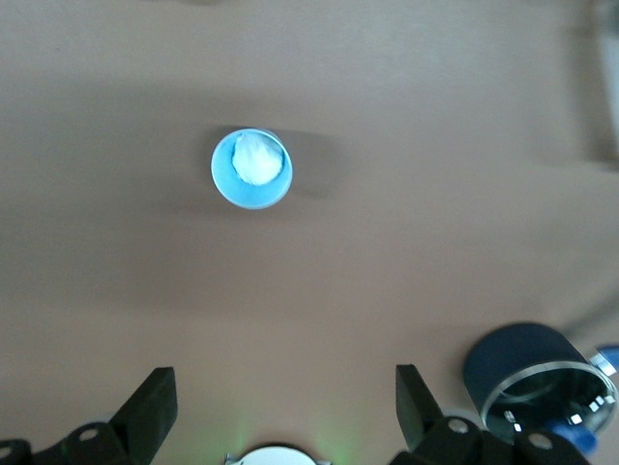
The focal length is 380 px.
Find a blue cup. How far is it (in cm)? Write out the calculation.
Location: (250, 196)
Edges: (214, 181), (288, 156)
Span in the image = √((288 − 214)² + (181 − 156)²) = 78 px
Physical span ≈ 8.3 cm
Depth = focal length × physical span ÷ span in the image = 380 × 8.3 ÷ 78 = 40.4 cm
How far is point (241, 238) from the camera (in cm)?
47.8
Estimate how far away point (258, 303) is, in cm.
51.8
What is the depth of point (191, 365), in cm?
56.6
